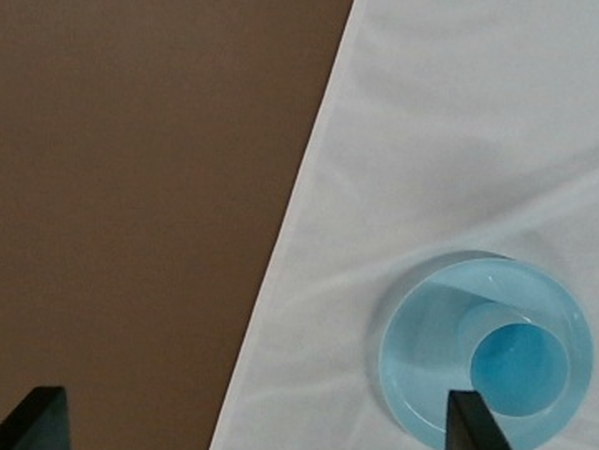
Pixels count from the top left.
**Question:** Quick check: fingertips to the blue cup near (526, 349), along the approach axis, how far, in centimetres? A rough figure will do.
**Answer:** ~35 cm

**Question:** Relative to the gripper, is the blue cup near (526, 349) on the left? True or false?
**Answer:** false

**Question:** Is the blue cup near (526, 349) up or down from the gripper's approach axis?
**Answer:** down

